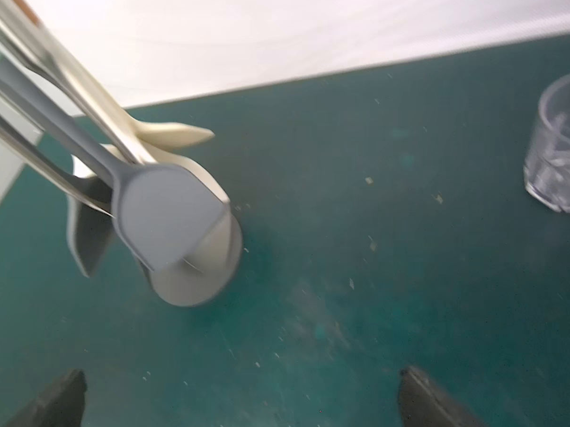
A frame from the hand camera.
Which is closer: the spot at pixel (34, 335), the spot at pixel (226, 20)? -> spot at pixel (34, 335)
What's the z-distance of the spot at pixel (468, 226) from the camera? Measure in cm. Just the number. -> 36.1
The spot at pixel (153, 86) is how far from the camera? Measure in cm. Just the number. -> 65.3
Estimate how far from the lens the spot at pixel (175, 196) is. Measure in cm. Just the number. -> 30.2
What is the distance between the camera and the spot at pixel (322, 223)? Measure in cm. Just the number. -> 40.4
